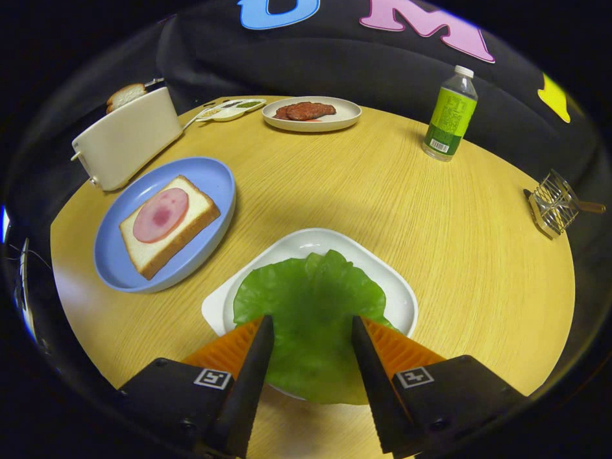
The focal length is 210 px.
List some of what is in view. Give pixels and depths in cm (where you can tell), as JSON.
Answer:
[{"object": "leafy greens", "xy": [311, 302], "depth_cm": 15.1}, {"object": "blue plate", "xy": [206, 182], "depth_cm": 25.1}, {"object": "condiment dish", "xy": [232, 109], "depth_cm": 43.5}, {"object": "bread slice", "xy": [170, 240], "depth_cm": 18.1}, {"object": "wire rack", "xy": [554, 206]}, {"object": "green bottle", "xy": [450, 115], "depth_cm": 21.7}]

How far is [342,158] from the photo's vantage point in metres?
0.293

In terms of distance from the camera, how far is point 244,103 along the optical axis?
0.463 metres

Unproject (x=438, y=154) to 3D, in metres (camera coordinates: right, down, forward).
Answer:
(0.219, -0.147, 0.286)

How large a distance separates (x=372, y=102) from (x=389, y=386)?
0.645 metres

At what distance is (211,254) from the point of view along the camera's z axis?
0.663 ft

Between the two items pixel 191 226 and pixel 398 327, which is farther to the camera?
pixel 191 226

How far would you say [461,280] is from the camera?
16.6cm

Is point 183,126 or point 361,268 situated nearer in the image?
point 361,268

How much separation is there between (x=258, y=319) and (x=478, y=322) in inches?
7.99

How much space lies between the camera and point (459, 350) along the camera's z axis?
0.401ft

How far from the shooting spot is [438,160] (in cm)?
29.4

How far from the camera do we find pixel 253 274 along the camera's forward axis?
16.4cm

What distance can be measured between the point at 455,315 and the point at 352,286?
0.362 ft

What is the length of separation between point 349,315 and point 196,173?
0.270 m

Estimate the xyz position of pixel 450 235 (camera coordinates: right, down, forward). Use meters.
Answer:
(0.161, 0.006, 0.200)

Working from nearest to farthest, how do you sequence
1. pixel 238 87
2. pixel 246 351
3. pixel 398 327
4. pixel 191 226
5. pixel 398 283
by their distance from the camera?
1. pixel 246 351
2. pixel 398 327
3. pixel 398 283
4. pixel 191 226
5. pixel 238 87

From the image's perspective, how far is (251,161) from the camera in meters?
0.299
